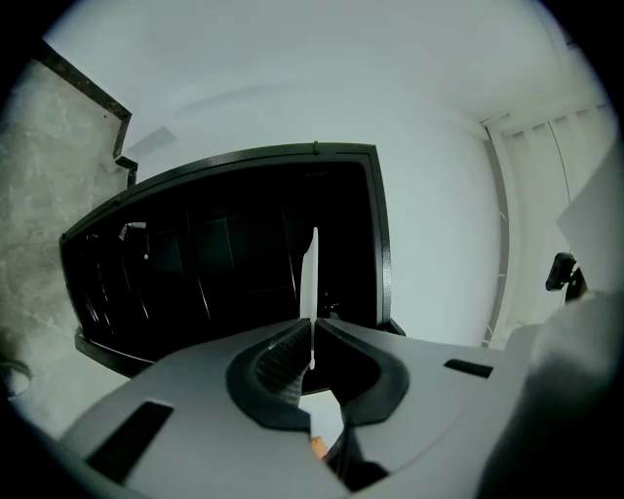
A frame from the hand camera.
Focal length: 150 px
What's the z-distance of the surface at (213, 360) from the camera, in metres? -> 0.050
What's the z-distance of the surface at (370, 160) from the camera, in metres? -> 0.225
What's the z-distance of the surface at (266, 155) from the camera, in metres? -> 0.200
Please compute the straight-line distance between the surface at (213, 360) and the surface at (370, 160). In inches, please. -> 12.1
